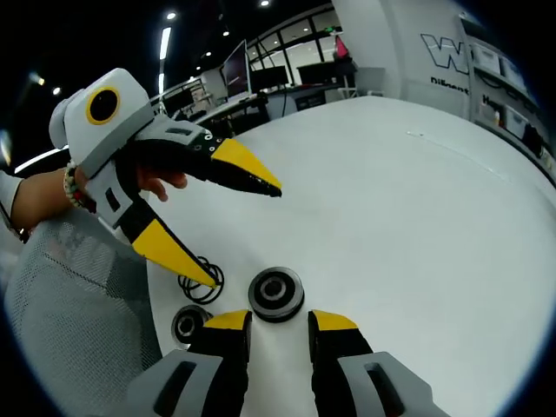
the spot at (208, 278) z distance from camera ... 8.8 cm
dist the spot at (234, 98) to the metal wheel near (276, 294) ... 82.8 cm
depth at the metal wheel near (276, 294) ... 12.6 cm
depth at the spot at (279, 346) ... 11.3 cm
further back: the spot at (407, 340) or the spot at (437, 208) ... the spot at (437, 208)
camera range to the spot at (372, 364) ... 4.3 cm
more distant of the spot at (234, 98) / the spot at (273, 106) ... the spot at (273, 106)
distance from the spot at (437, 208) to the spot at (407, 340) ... 15.9 cm
